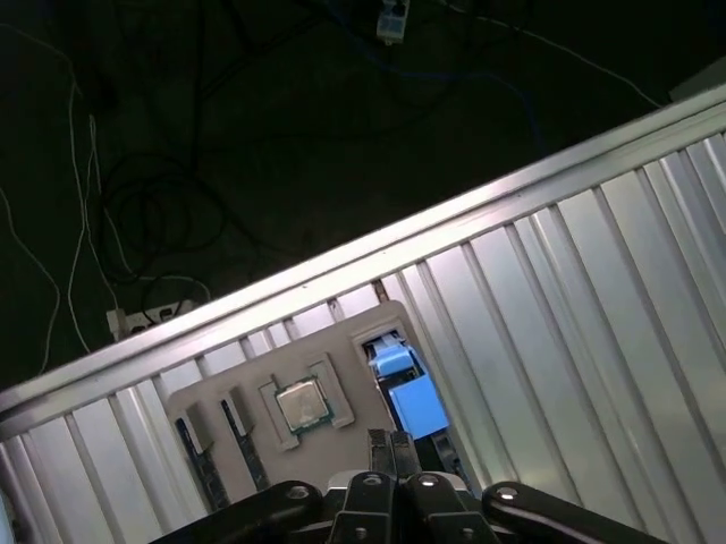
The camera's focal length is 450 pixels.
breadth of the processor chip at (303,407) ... 3.5cm
